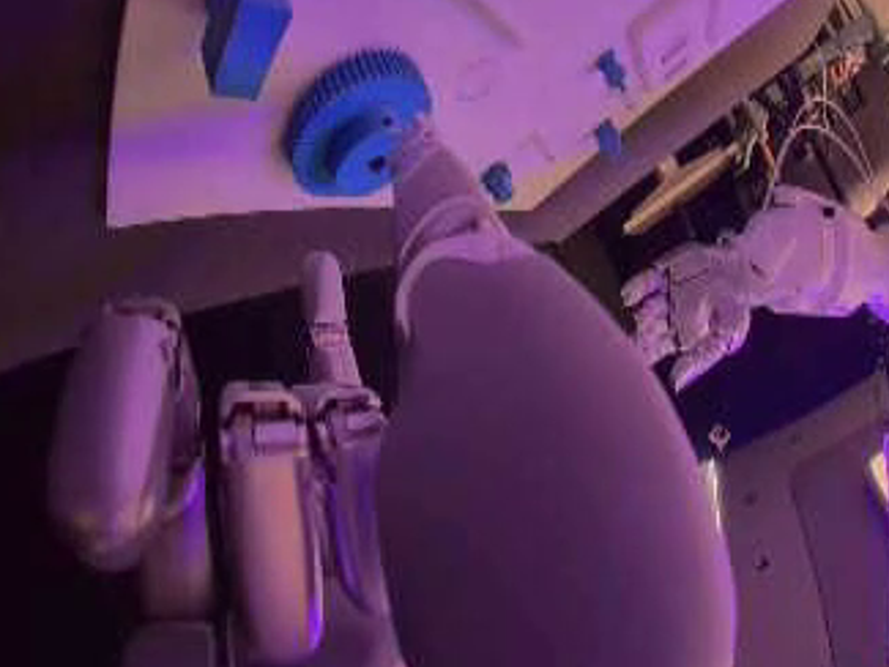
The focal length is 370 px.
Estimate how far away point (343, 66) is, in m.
0.111
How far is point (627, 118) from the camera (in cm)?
29.0
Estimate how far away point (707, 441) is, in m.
2.249
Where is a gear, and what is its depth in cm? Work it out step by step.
Pixel: (354, 121)
Edges: (313, 192), (394, 50)
Size in pixels = √((394 - 313)² + (192 - 50)²) = 163 px
Physical size ≈ 5.4 cm
Distance = focal length · physical size / size in pixels = 370 · 5.4 / 163 = 12.3 cm
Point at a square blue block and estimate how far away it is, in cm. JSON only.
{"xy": [239, 17], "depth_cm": 5.9}
